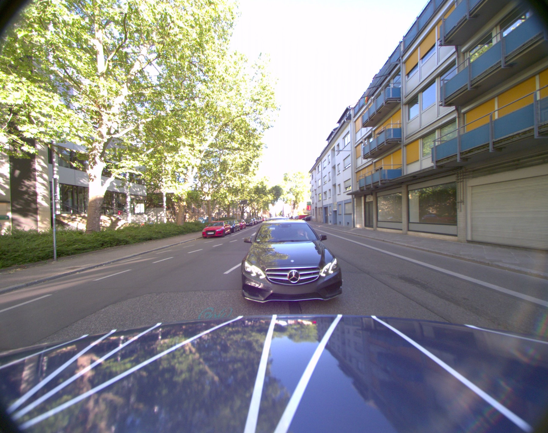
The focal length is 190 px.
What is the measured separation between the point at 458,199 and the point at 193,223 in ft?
75.1

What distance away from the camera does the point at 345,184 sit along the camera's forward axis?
24.3 metres

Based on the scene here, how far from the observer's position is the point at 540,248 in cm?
642

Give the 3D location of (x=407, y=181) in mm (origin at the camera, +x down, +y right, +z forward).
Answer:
(-2331, 8404, 12258)

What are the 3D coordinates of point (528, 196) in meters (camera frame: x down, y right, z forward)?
(-0.76, 8.85, 6.73)

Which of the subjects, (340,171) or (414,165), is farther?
(340,171)

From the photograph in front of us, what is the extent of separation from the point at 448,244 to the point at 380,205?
7615 millimetres

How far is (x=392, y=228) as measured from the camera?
1471cm

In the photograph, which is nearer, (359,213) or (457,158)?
(457,158)

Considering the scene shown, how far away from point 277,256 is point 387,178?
12469mm

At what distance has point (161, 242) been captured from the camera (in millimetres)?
13757

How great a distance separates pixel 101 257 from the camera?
8810mm

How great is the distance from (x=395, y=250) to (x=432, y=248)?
145 cm

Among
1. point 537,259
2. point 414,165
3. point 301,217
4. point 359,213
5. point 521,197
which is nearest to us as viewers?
point 537,259

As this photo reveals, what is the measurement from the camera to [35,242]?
317 inches

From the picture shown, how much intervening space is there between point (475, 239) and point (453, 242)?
3.58ft

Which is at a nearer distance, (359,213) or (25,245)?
(25,245)

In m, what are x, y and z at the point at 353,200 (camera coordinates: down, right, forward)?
(-2.08, 8.82, 21.61)

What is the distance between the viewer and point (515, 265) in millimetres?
5679

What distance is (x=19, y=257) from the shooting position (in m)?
6.59

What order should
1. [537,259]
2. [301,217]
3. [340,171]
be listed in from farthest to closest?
[301,217] → [340,171] → [537,259]

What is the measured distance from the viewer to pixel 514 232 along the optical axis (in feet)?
23.4

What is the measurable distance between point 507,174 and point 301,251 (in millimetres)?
9144
